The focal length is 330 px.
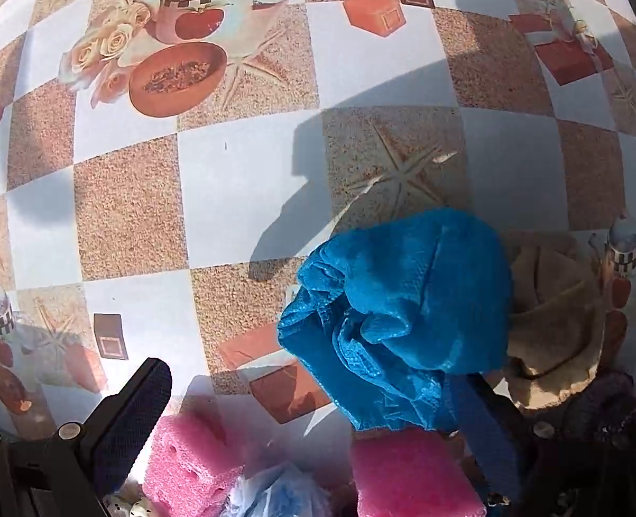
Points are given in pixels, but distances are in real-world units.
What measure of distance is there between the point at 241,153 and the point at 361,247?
0.069 m

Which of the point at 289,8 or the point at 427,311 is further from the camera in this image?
the point at 289,8

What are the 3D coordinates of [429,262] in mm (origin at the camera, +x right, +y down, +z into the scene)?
(35, 1, 98)

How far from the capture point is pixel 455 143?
0.135m

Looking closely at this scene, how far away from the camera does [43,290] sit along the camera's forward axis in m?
0.137

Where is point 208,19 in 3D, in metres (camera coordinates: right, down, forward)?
(-0.054, -0.122, 0.125)

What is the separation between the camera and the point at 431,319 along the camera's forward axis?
0.301 feet

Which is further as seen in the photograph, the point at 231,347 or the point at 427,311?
the point at 231,347

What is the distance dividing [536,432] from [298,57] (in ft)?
0.547

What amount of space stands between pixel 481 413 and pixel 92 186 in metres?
0.189

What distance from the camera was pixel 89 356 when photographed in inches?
5.55

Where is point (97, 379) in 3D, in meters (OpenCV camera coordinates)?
(-0.124, 0.067, 0.142)

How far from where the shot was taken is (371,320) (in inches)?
3.86

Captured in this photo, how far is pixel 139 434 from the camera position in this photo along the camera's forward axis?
7.7 centimetres

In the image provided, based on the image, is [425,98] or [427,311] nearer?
[427,311]

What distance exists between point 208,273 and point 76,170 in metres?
0.095

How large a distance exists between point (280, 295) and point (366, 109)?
0.091m

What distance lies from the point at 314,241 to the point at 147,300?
0.084 m

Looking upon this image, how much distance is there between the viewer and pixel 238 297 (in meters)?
0.139

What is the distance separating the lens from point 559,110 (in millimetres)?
133

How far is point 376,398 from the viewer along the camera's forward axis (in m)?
0.119
